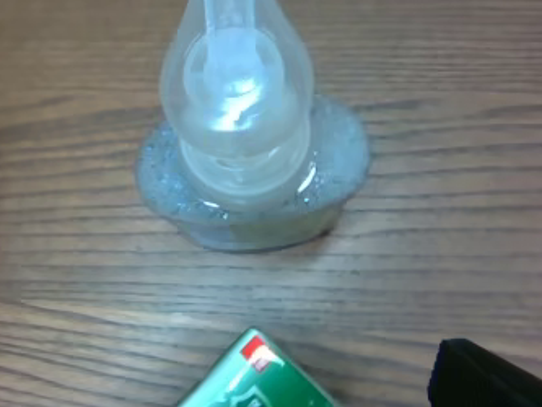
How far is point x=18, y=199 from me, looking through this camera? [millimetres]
281 mm.
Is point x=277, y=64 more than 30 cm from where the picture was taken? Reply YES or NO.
NO.
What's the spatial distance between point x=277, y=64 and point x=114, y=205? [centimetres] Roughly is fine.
17 cm.
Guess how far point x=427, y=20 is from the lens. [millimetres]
299 mm.
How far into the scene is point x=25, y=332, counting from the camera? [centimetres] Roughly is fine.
27 cm.
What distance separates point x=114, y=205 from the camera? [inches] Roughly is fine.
11 in.
